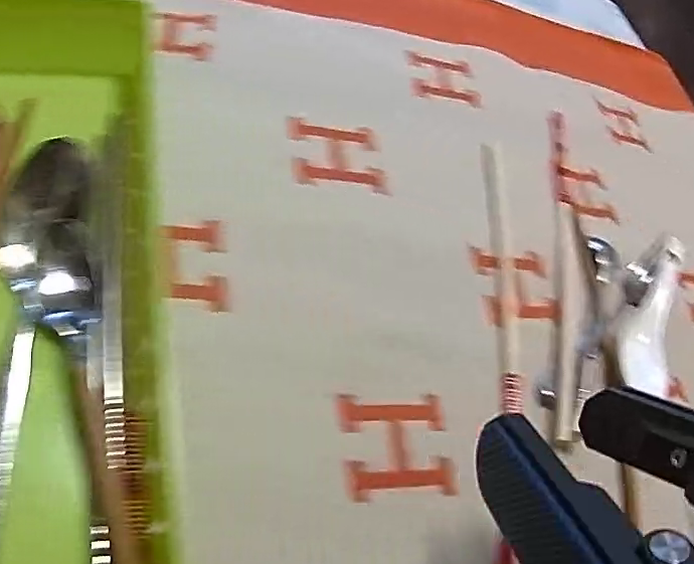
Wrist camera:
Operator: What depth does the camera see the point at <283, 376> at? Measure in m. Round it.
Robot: 0.24 m
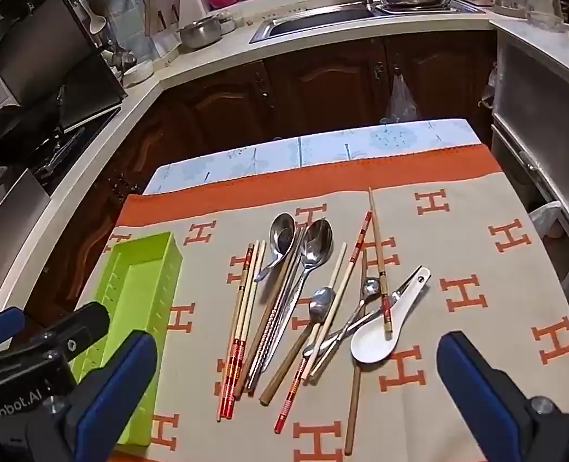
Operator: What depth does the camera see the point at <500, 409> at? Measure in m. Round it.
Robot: 0.07 m
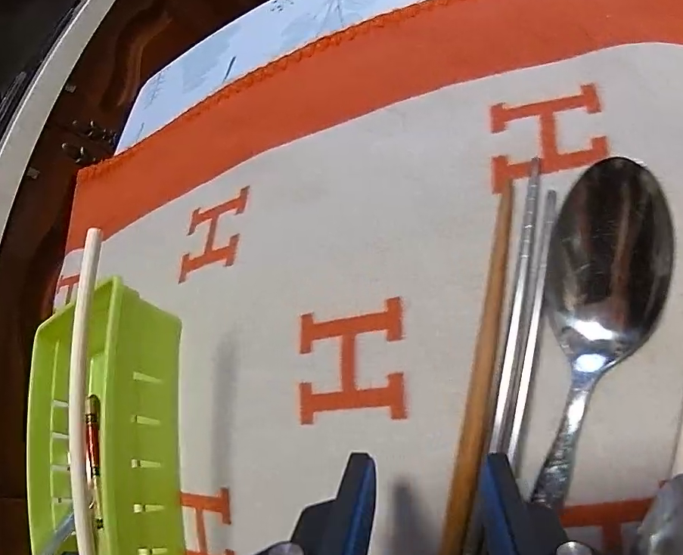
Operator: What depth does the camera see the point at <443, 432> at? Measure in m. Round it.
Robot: 0.14 m
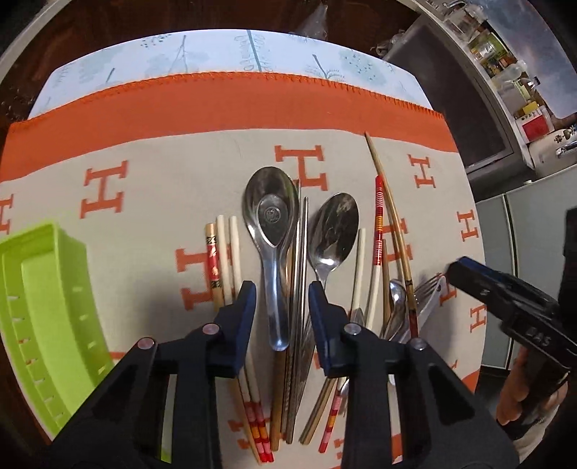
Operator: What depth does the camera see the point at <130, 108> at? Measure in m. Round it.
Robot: 0.15 m
